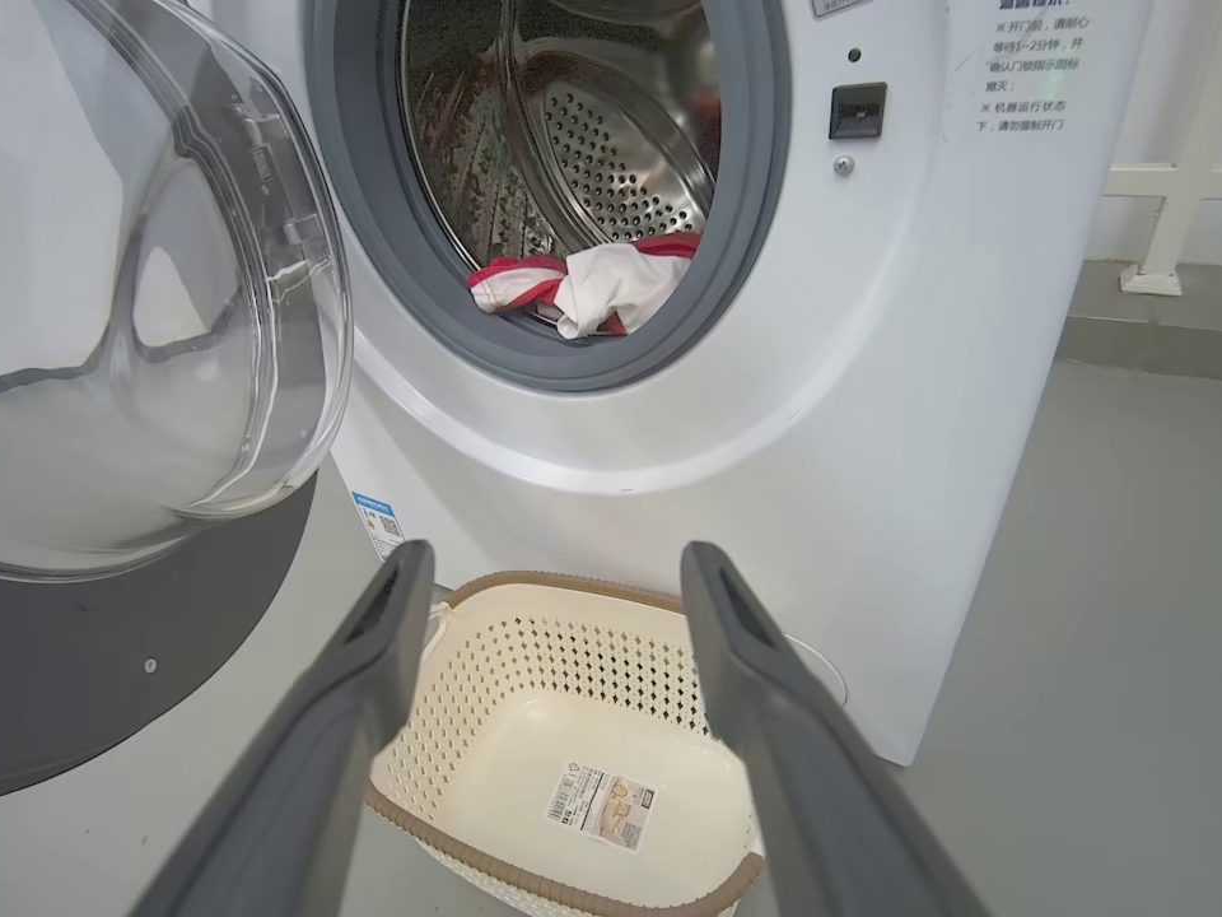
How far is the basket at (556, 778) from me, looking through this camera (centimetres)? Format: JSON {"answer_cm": 56.5}
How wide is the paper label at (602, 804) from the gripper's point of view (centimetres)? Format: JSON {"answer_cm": 5.2}
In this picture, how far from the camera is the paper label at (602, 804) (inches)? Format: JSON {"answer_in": 21.1}
